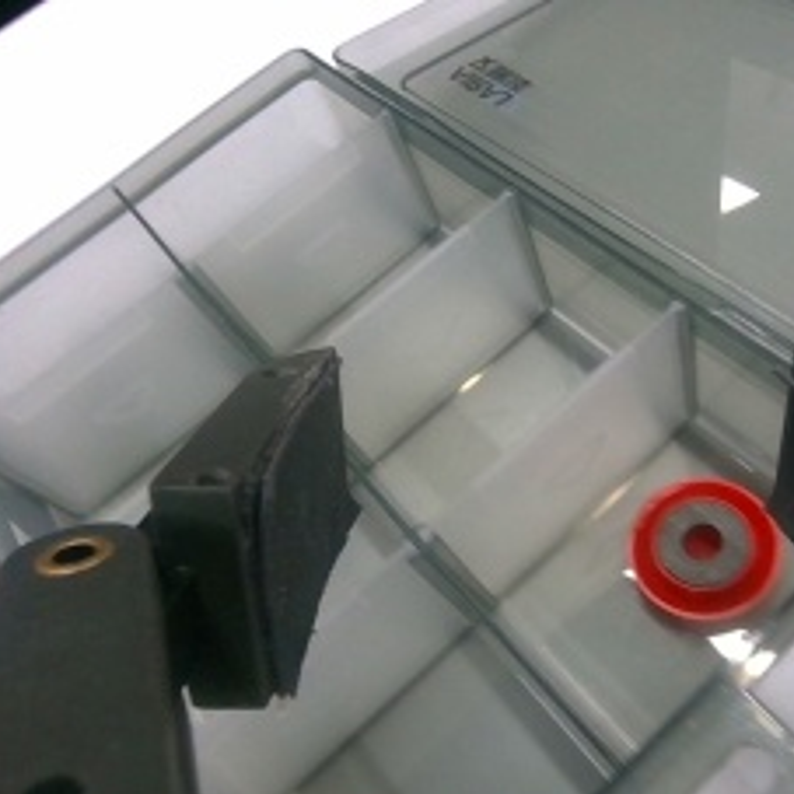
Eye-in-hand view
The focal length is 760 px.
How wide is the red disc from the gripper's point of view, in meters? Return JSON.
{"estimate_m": 0.027}
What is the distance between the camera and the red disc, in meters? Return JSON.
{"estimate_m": 0.151}
